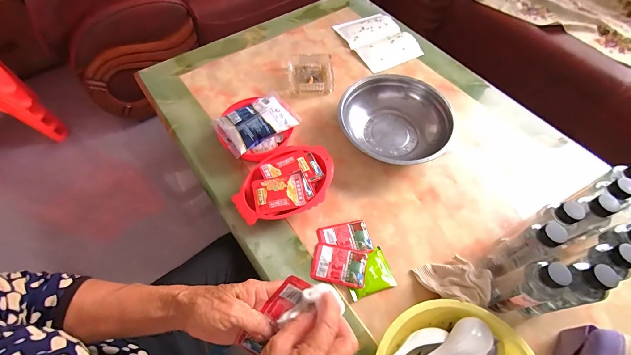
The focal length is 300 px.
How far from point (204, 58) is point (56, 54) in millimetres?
1092

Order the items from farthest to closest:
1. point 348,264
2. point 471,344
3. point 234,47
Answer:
1. point 234,47
2. point 348,264
3. point 471,344

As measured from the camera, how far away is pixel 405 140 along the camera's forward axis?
2.421 ft

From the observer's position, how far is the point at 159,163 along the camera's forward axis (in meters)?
1.444

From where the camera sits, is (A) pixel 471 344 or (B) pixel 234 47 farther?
(B) pixel 234 47

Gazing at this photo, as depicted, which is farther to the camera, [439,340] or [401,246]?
[401,246]

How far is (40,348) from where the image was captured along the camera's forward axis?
0.798 feet

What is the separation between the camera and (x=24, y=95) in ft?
3.858

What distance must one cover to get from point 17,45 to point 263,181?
5.240 ft

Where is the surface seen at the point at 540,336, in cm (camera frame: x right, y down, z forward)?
(38.9, 27.5, 52.2)

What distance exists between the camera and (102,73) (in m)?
1.124

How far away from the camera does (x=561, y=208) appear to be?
460mm

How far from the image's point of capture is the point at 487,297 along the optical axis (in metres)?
0.500

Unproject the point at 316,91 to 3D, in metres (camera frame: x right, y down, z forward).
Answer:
(0.002, -0.229, 0.805)

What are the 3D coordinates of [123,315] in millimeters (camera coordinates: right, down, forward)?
(-202, 145, 317)

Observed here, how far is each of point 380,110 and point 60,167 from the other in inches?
57.95

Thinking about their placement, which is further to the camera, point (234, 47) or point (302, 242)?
point (234, 47)

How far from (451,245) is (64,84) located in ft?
6.028

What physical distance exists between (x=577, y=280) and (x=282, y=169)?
508 mm

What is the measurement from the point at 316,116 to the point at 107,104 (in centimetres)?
100.6

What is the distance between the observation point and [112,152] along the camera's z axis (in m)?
1.410

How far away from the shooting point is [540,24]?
1.112 meters

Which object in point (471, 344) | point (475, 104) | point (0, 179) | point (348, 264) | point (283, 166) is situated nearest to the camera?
point (471, 344)
